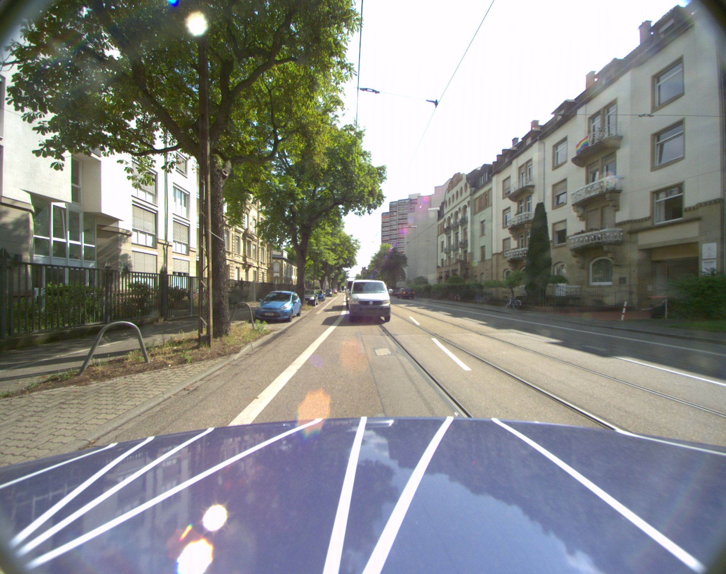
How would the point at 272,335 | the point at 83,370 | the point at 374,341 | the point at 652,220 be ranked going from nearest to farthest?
the point at 83,370 → the point at 374,341 → the point at 272,335 → the point at 652,220

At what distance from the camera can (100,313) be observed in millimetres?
7963

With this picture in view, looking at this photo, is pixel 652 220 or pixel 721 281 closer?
pixel 721 281

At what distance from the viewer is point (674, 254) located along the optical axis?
48.9 ft

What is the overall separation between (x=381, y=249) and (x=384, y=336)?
234 ft

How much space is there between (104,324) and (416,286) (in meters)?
42.1

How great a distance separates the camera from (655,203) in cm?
1553

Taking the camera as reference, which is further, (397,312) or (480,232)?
(480,232)

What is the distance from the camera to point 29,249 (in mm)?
10924

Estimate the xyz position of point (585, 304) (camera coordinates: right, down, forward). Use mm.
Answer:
(16803, 1089, 19381)

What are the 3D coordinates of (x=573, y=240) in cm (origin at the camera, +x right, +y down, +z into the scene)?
(1593, -374, 1941)

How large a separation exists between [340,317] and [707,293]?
17.4 m

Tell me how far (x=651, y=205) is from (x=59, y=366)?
2680 centimetres

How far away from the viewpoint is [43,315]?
6874 mm

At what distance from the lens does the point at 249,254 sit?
35259mm

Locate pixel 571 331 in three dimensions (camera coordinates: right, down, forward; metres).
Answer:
(8.40, 1.69, 10.34)

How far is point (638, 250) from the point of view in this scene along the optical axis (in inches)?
628

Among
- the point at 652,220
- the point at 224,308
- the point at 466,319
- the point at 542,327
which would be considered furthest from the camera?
the point at 652,220

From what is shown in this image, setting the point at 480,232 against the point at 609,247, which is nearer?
the point at 609,247

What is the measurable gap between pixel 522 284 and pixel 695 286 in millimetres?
8117

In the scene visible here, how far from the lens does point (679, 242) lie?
1396cm

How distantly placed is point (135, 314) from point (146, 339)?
8.40 ft

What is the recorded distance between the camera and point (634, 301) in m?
16.1
